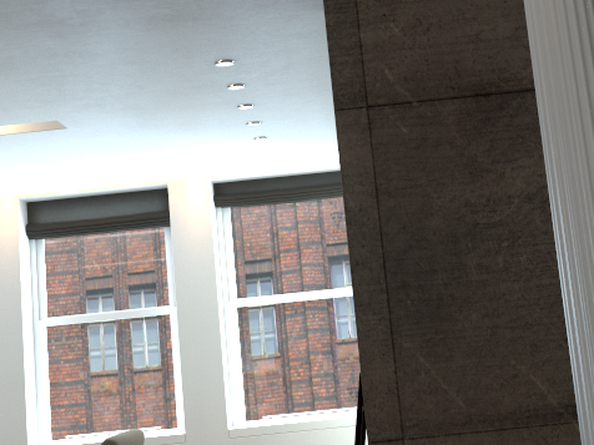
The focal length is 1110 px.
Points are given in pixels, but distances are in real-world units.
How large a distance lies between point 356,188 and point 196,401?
7.28m

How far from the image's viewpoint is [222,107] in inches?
299

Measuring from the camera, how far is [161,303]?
10.9 m

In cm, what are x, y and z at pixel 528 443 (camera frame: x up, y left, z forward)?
(-64, -68, 330)

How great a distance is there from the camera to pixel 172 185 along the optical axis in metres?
10.6

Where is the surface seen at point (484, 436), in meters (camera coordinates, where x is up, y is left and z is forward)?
(-0.63, -0.55, 3.31)

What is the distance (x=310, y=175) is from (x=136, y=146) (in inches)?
101

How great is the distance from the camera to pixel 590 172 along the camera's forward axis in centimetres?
213

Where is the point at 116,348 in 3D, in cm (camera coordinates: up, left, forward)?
(-120, 172, 1081)

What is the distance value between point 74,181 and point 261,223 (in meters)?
1.91

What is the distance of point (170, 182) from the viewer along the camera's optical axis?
34.8 ft

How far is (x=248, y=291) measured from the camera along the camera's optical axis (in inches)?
427

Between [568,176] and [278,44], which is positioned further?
[278,44]

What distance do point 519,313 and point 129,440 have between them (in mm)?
3662

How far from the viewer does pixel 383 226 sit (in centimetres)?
339

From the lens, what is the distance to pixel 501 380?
131 inches

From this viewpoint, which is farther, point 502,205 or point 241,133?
point 241,133

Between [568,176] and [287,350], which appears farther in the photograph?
[287,350]

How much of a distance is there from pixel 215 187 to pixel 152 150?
80.1 inches

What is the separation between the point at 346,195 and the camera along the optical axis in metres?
3.41

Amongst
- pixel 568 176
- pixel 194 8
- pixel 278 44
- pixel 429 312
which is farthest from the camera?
pixel 278 44

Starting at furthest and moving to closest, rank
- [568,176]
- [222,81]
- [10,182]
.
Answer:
[10,182], [222,81], [568,176]

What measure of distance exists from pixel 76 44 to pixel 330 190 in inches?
205
